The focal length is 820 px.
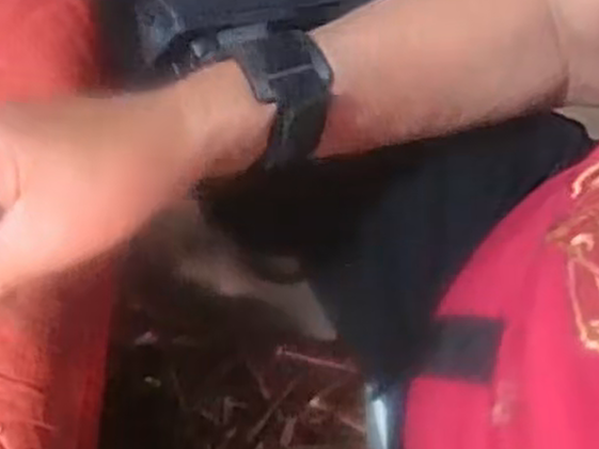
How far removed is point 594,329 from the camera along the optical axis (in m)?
0.296

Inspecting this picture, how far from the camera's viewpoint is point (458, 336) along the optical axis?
39.1 cm

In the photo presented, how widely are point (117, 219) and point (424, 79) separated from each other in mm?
150

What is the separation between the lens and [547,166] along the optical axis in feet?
1.633

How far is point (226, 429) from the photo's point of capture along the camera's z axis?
0.725 m

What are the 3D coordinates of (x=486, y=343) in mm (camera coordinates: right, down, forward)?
(80, 51, 374)

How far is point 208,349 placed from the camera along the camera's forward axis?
0.830m

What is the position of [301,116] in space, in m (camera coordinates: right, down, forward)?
(0.000, -0.043, 0.321)

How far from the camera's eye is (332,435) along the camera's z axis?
0.798m

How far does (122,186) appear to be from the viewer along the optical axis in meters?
0.290

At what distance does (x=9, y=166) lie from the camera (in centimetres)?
27.3

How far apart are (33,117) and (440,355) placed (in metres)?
0.217

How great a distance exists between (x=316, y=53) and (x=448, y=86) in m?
0.070

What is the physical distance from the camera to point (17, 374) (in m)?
0.389

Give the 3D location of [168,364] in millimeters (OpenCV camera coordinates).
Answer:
(-132, 138, 815)
